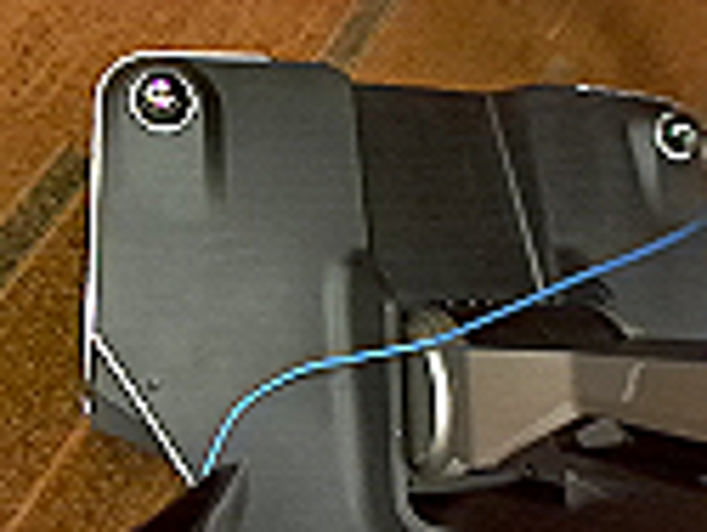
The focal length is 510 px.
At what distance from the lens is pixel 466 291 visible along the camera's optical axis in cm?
49.6

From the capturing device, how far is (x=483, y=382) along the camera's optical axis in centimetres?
36.9

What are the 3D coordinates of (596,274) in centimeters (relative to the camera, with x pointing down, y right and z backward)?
(0.8, 23.3, -51.2)

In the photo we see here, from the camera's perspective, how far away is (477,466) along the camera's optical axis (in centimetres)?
37.2

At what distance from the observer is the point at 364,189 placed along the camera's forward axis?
0.458m

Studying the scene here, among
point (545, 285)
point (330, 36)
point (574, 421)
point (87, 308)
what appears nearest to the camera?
point (574, 421)

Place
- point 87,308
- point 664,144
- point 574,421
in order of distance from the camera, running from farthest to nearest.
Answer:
point 664,144 → point 87,308 → point 574,421

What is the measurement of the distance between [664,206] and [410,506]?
16.36 inches

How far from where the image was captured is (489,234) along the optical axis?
0.522 m

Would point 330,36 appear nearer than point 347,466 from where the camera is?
No

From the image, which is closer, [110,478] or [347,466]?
[347,466]

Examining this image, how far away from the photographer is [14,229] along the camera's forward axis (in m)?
0.626

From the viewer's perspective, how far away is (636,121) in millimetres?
581

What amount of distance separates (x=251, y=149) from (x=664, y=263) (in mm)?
435

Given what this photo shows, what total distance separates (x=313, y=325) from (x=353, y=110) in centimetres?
20.2

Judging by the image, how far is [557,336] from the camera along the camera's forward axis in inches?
14.70

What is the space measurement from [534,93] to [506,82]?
1.190 ft

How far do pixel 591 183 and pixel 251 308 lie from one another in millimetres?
374

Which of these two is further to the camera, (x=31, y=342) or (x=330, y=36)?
(x=330, y=36)

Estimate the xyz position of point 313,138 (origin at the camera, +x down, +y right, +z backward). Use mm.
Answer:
(-113, -36, -453)

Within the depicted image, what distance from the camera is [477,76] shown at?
868 millimetres

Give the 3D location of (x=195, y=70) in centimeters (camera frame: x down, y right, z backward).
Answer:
(-16.9, -13.7, -43.4)

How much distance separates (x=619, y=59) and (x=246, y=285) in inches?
34.58
